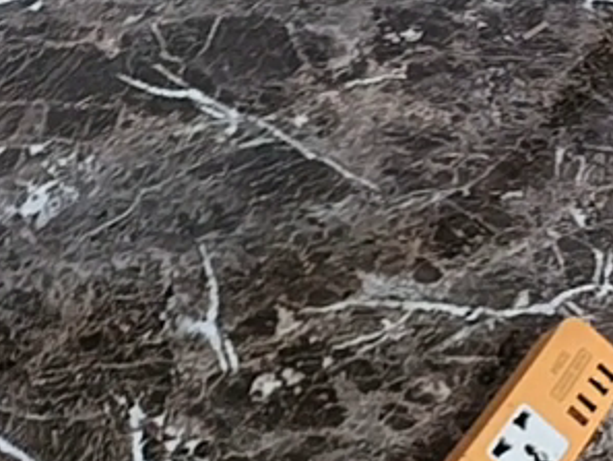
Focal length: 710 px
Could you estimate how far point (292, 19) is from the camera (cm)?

Depth: 45.5 centimeters.

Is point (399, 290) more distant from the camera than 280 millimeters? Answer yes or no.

yes

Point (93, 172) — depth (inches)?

It's about 15.3 inches away.

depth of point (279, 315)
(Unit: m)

It's roughly 0.370 meters from the lens.

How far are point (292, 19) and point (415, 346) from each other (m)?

About 0.228 meters apart.

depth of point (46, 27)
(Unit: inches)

16.8 inches from the camera.

